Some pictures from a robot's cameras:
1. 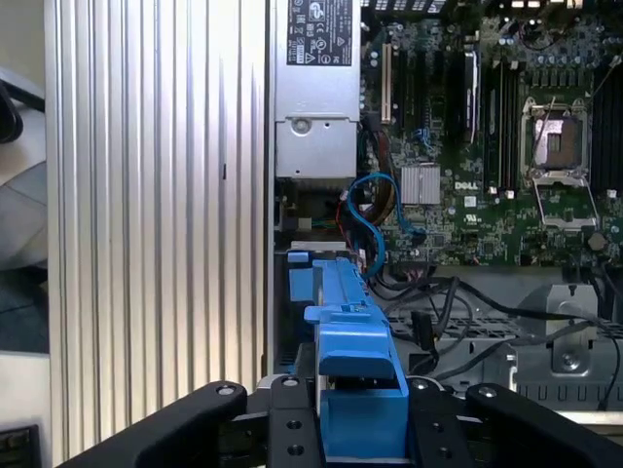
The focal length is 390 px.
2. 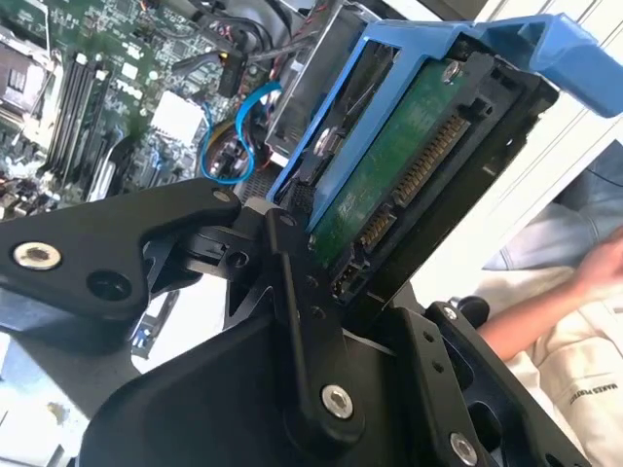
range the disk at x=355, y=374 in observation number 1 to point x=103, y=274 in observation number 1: 45.3 centimeters.
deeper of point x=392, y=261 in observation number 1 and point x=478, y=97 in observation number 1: Point x=392, y=261 in observation number 1.
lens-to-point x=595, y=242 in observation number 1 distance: 43.5 centimeters.
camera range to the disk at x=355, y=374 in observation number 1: 10.3 centimeters.
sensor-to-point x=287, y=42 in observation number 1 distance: 29.4 centimeters.
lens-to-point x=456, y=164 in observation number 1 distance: 43.7 centimeters.
